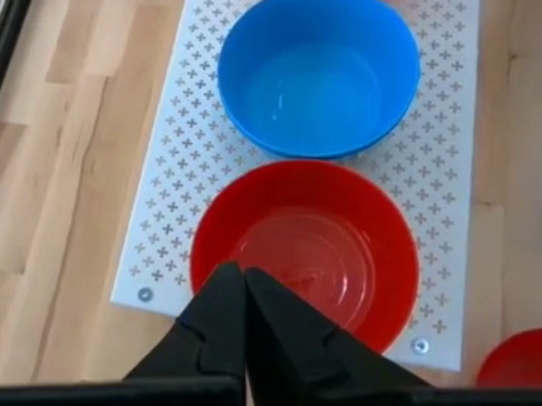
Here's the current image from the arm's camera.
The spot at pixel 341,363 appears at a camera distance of 6.6 cm.
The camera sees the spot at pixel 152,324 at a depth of 43.5 cm.
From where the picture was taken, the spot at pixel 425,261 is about 31.1 cm away.
